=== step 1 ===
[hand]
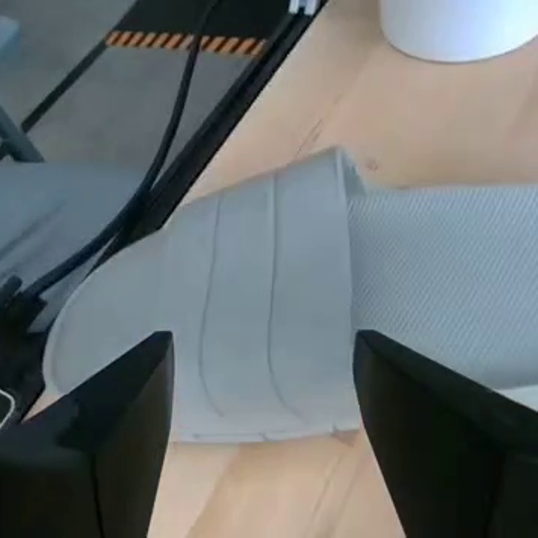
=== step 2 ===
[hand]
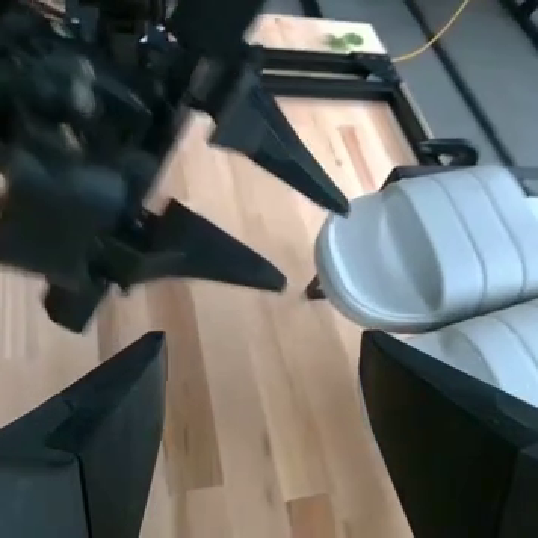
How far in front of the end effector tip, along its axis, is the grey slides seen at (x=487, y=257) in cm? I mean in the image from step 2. 16.2cm.
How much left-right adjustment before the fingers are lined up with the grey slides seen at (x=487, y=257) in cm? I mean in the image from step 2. Right 13.6cm.
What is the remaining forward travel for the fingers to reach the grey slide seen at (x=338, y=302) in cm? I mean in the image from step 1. 3.2cm.
